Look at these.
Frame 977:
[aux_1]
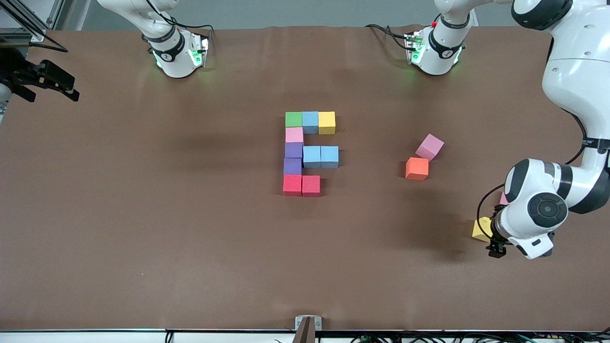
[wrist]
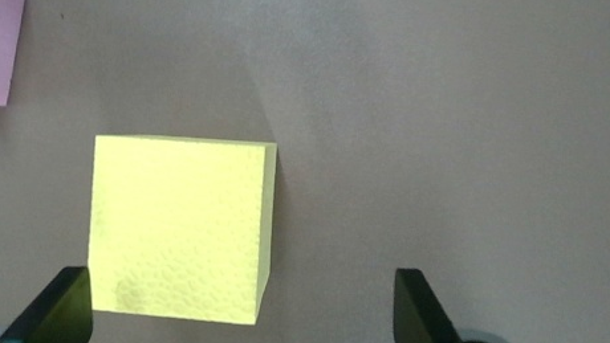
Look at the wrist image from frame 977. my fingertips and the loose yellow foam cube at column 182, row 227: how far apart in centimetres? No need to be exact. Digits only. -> 3
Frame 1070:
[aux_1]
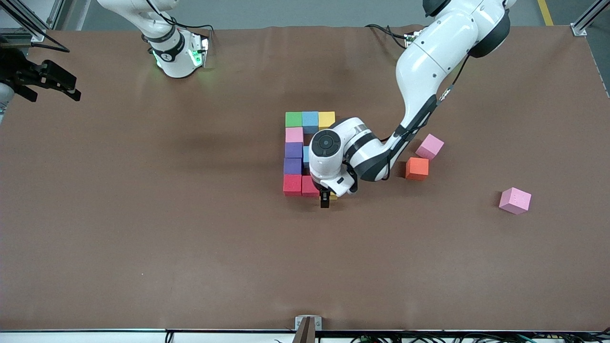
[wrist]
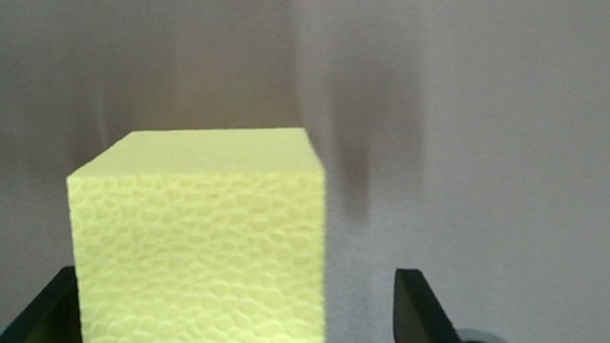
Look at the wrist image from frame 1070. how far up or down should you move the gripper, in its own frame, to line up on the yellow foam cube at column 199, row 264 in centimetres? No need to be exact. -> 3 up
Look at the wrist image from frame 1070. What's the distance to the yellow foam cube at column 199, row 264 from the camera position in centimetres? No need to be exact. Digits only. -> 12
